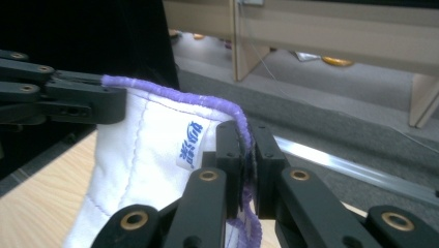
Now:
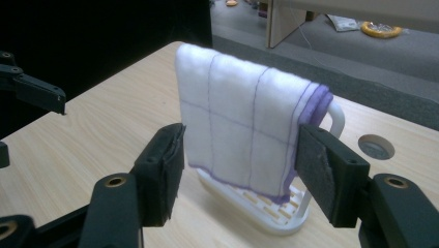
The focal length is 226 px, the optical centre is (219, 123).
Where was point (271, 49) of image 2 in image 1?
[239, 82]
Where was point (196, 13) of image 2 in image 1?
[159, 56]
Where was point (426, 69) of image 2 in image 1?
[382, 96]
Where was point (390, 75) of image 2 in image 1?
[352, 104]
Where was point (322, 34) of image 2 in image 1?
[286, 64]
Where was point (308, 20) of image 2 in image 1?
[272, 50]
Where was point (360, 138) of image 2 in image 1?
hidden
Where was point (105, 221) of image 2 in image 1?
on the gripper
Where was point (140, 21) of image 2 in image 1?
[100, 67]
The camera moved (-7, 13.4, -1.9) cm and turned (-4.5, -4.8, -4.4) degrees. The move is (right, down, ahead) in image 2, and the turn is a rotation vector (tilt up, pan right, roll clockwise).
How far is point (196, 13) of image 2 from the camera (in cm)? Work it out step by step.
Same point in image 1: (159, 56)
Lens distortion: small
Without the rotation = (159, 56) rotated by (4.5, 4.8, 4.4) degrees = (184, 34)
Disparity in y = 34 - 13 = 21 px
Pixels from centre = 34 - 123 = -89 px
Depth = (focal length * move down - pixels from centre * move ahead) / disparity = (226 * 13.4 - (-89) * (-1.9)) / 21 = (3028.4 - 169.1) / 21 = 2859.3 / 21 = 136.2 cm
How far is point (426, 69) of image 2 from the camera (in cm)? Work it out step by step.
Same point in image 1: (382, 96)
Lens distortion: small
Without the rotation = (382, 96) rotated by (4.5, 4.8, 4.4) degrees = (417, 90)
Disparity in y = 90 - 69 = 21 px
Pixels from centre = 90 - 123 = -33 px
Depth = (focal length * move down - pixels from centre * move ahead) / disparity = (226 * 13.4 - (-33) * (-1.9)) / 21 = (3028.4 - 62.7) / 21 = 2965.7 / 21 = 141.2 cm
